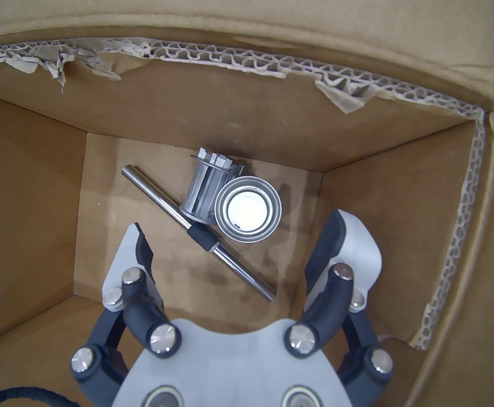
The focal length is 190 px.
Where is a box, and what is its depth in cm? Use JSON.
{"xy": [231, 127], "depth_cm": 12.3}
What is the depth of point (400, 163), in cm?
9.4
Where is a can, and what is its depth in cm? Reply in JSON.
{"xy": [247, 210], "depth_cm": 11.4}
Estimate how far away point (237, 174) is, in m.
0.17
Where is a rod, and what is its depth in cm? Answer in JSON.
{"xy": [247, 275], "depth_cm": 20.8}
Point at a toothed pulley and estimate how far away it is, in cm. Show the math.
Location: (203, 190)
Endpoints: (189, 218), (221, 154)
Apparent size = sqrt((221 - 189)^2 + (218 - 154)^2) = 72 px
Actual size: about 6.6 cm
Depth = focal length * actual size / apparent size = 190 * 6.6 / 72 = 17.4 cm
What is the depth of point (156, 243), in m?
0.23
